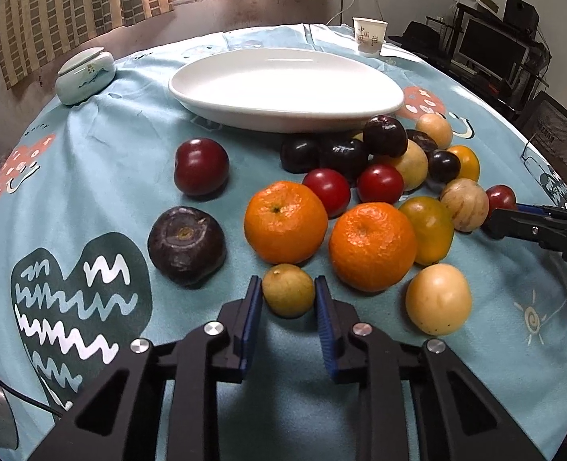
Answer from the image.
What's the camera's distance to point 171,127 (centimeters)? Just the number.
21.7
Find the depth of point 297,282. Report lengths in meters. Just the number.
0.106
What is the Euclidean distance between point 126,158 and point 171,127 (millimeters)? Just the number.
56
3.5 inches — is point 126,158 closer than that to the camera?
No
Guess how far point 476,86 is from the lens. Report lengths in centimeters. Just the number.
67.1
